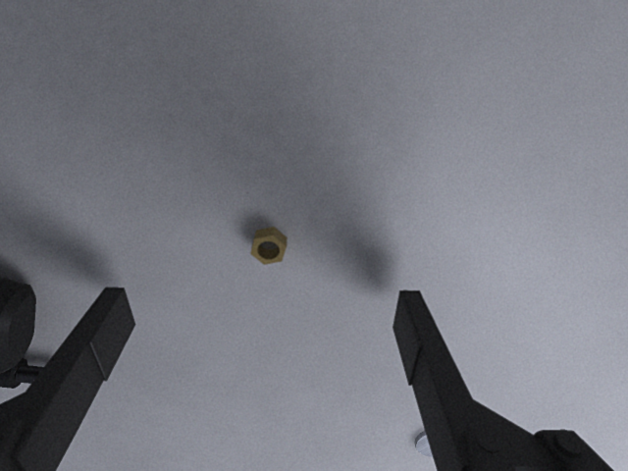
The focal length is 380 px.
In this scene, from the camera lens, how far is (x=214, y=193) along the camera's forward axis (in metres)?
0.104

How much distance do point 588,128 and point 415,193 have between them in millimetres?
43

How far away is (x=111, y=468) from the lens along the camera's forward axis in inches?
7.48

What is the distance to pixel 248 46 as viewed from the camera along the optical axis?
3.30 inches

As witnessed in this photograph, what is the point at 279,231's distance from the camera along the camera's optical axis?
0.111 meters

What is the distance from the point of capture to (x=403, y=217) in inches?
4.34

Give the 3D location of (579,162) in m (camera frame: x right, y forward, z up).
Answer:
(0.069, 0.102, 0.019)

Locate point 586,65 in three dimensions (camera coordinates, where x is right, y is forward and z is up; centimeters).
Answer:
(6.2, 8.9, 3.9)

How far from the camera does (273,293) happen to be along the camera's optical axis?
125 mm

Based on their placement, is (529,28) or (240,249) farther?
(240,249)

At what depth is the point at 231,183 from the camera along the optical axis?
0.336ft

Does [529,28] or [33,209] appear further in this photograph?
[33,209]

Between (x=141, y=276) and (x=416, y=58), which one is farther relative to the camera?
(x=141, y=276)

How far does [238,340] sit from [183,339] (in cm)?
2.1

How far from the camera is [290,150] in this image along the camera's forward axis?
98 millimetres

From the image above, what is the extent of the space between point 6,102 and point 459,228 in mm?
125

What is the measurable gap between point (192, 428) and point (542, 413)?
15.4 cm

